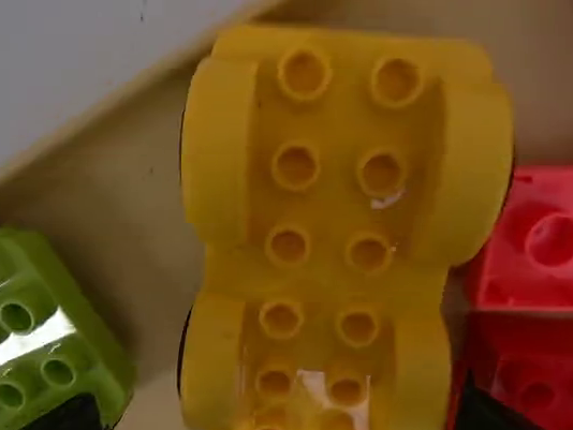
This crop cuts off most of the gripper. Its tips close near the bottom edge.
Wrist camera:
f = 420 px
i need the depth for the yellow block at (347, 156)
Answer in millimeters. Digits only.
Answer: 78
Tell me whether the yellow block is above or below the gripper axis in the wrist view, and how far. Answer in millimeters.
Answer: 56 up
Which way is the yellow block from the fingertips, left or right, and how far? Answer in millimeters.
Answer: 13 right
